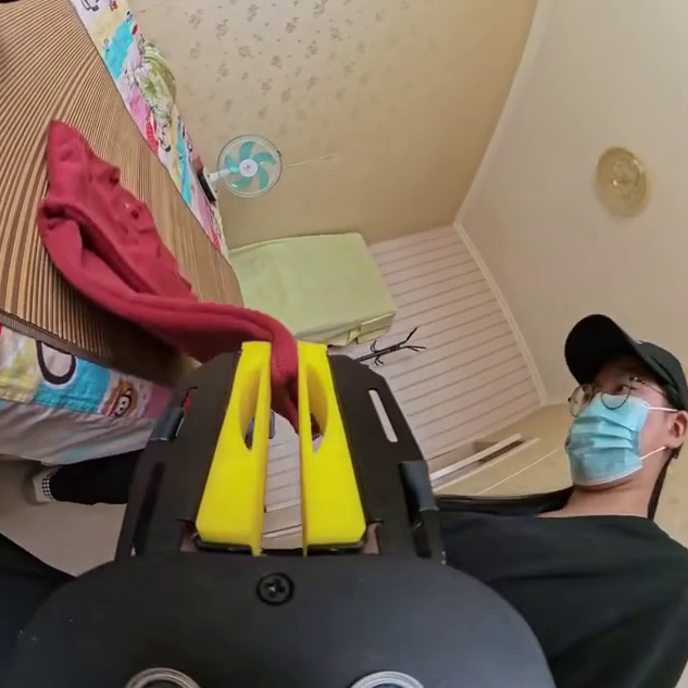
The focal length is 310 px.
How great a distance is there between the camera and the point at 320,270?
2583mm

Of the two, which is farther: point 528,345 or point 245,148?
point 528,345

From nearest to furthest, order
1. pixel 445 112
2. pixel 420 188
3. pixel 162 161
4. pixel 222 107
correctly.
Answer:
1. pixel 162 161
2. pixel 222 107
3. pixel 445 112
4. pixel 420 188

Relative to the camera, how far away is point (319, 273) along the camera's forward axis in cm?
257.0

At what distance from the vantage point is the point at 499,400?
2941mm

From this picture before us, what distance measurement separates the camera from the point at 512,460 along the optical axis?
68.77 inches

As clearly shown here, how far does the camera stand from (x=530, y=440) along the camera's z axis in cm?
195.2

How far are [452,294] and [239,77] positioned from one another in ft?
8.892

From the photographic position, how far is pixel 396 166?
2210 millimetres

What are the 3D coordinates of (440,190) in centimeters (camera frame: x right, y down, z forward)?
(95.9, -143.5, 267.7)

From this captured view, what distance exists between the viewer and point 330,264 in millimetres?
2635

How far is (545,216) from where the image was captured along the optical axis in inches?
83.30

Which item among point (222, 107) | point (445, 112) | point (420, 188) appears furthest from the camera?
point (420, 188)

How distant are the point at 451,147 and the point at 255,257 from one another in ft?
6.157

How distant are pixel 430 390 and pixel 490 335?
0.919 m

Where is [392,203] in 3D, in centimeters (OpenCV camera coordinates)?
(47.7, -126.8, 265.0)

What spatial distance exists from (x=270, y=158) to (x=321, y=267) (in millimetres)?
1186

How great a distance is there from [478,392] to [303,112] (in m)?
2.797

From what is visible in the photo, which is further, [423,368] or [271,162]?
[423,368]

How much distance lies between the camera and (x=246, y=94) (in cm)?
128.0

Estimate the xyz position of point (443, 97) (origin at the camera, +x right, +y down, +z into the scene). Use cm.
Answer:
(76.5, -167.7, 168.7)

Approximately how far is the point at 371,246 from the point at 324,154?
1375mm

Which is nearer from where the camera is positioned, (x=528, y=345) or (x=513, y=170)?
(x=513, y=170)
